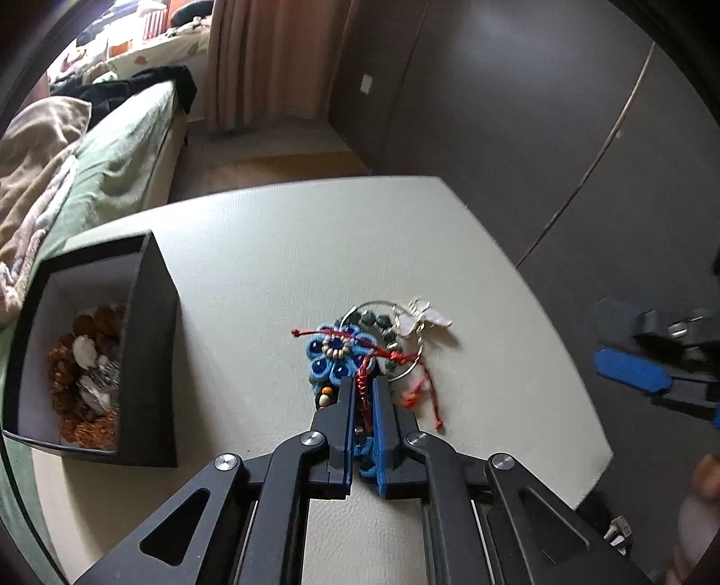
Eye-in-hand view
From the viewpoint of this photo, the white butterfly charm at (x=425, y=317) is 19cm away.
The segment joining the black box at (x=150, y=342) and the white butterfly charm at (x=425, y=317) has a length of 17cm.
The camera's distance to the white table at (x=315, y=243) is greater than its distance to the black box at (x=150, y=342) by 10cm.
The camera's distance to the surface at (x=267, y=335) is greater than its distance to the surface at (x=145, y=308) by 6cm.
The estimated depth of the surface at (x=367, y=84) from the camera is 91cm.
